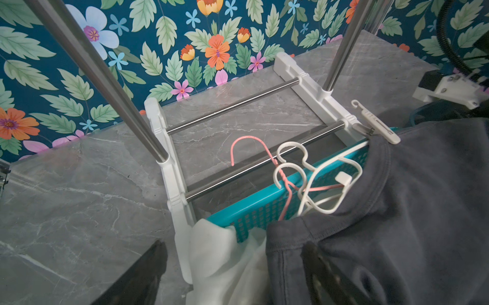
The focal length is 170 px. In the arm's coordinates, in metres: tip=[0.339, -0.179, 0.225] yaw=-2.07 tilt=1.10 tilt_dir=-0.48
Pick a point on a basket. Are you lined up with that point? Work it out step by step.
Basket: pixel (259, 214)
Where the gripper would land if lowered straight down: (241, 266)
Error right in the picture: about 0.024 m
Error up in the picture: about 0.060 m
Picture right, in the arm's axes = (cos(yaw), sin(yaw)) = (cos(-2.07), sin(-2.07)) = (-0.479, -0.878)
Picture up, in the arm's axes = (-sin(yaw), cos(yaw)) = (0.878, -0.479)
Move = error right * picture right + error up * picture up = 0.024 * (-0.479, -0.878) + 0.060 * (0.878, -0.479) = (0.041, -0.050) m
Goal = tip + move = (0.339, -0.179) + (0.041, -0.050) = (0.380, -0.229) m
Length of the move = sqrt(0.041^2 + (-0.050)^2) = 0.065 m
Lined up (within 0.02 m)? 0.065 >= 0.02, so no
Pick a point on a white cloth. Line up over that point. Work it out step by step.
White cloth: pixel (220, 253)
Where the gripper would land if lowered straight down: (241, 266)
Error right in the picture: about -0.024 m
Error up in the picture: about 0.012 m
Picture right, in the arm's axes = (cos(yaw), sin(yaw)) = (cos(-2.07), sin(-2.07)) = (-0.479, -0.878)
Picture up, in the arm's axes = (-sin(yaw), cos(yaw)) = (0.878, -0.479)
Move = error right * picture right + error up * picture up = -0.024 * (-0.479, -0.878) + 0.012 * (0.878, -0.479) = (0.022, 0.015) m
Goal = tip + move = (0.339, -0.179) + (0.022, 0.015) = (0.361, -0.164) m
Length of the move = sqrt(0.022^2 + 0.015^2) = 0.027 m
Lined up before the move (within 0.02 m)? 0.027 >= 0.02, so no
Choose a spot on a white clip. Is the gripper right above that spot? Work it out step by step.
White clip: pixel (376, 124)
Where the gripper would land if lowered straight down: (241, 266)
Error right in the picture: about 0.190 m
Error up in the picture: about 0.153 m
Picture right, in the arm's axes = (cos(yaw), sin(yaw)) = (cos(-2.07), sin(-2.07)) = (-0.479, -0.878)
Picture up, in the arm's axes = (-sin(yaw), cos(yaw)) = (0.878, -0.479)
Move = error right * picture right + error up * picture up = 0.190 * (-0.479, -0.878) + 0.153 * (0.878, -0.479) = (0.043, -0.240) m
Goal = tip + move = (0.339, -0.179) + (0.043, -0.240) = (0.382, -0.419) m
Length of the move = sqrt(0.043^2 + (-0.240)^2) = 0.244 m
Lined up (within 0.02 m)? 0.244 >= 0.02, so no
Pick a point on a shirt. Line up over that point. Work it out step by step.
Shirt: pixel (409, 211)
Where the gripper would land if lowered straight down: (241, 266)
Error right in the picture: about 0.164 m
Error up in the picture: about 0.038 m
Picture right, in the arm's axes = (cos(yaw), sin(yaw)) = (cos(-2.07), sin(-2.07)) = (-0.479, -0.878)
Picture up, in the arm's axes = (-sin(yaw), cos(yaw)) = (0.878, -0.479)
Move = error right * picture right + error up * picture up = 0.164 * (-0.479, -0.878) + 0.038 * (0.878, -0.479) = (-0.045, -0.162) m
Goal = tip + move = (0.339, -0.179) + (-0.045, -0.162) = (0.294, -0.341) m
Length of the move = sqrt((-0.045)^2 + (-0.162)^2) = 0.168 m
Lined up before the move (within 0.02 m)? 0.168 >= 0.02, so no
